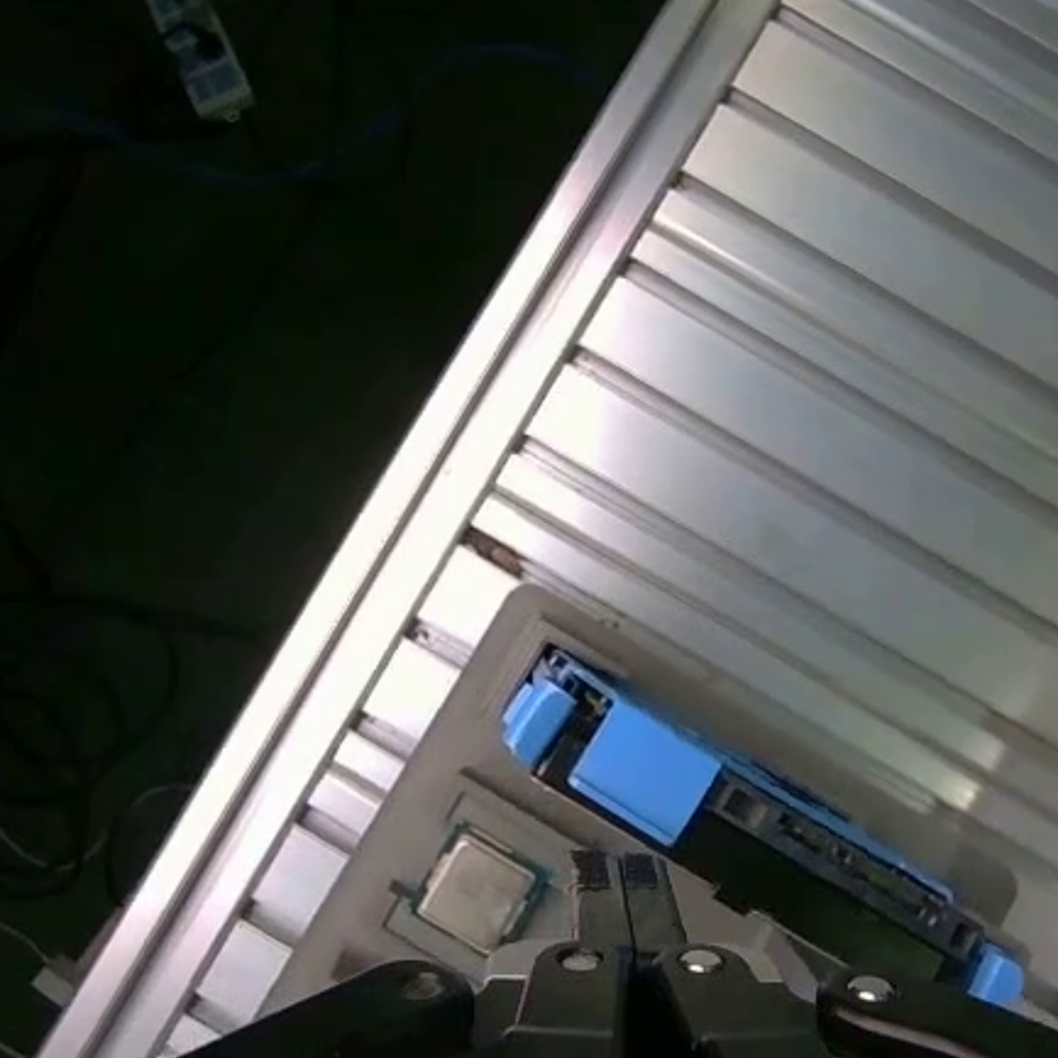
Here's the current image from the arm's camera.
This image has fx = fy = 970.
| more distant: the disk at pixel (631, 766) or the grey fixture plate at pixel (414, 809) | grey fixture plate |
| the processor chip at pixel (477, 883) depth (inches) | 13 |
